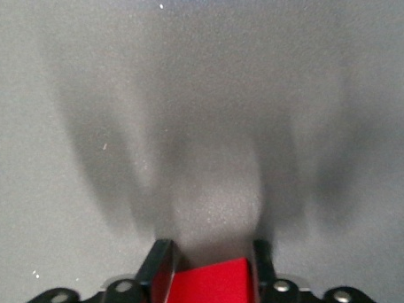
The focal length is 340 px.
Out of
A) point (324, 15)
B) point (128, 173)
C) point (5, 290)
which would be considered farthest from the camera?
point (5, 290)

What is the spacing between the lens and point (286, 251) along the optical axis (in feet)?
0.493

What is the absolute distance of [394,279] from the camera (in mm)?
150

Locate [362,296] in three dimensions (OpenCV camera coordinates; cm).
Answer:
(5.1, 4.6, 10.5)

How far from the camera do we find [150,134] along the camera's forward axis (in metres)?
0.141

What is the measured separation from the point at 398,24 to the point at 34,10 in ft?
0.448

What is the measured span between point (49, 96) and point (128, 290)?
0.081 m

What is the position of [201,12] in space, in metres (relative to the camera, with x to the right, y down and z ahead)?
(0.000, -0.052, 0.127)

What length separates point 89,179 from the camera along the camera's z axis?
14.8 centimetres

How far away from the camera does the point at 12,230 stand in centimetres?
15.7

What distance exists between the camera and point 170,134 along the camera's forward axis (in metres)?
0.140

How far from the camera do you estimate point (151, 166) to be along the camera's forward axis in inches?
5.68

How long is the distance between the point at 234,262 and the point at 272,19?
102 millimetres

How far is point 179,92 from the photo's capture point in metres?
0.135

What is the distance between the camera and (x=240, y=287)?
0.137m

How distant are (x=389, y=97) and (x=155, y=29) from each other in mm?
94

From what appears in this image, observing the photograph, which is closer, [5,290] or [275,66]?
[275,66]

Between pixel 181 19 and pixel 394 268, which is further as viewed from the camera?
pixel 394 268

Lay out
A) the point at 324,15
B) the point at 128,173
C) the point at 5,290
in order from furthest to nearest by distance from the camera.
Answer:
the point at 5,290 > the point at 128,173 > the point at 324,15

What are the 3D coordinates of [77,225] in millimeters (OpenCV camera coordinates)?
(-54, 32, 154)

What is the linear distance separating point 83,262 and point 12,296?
4.0 centimetres

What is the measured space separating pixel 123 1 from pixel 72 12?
0.064 ft
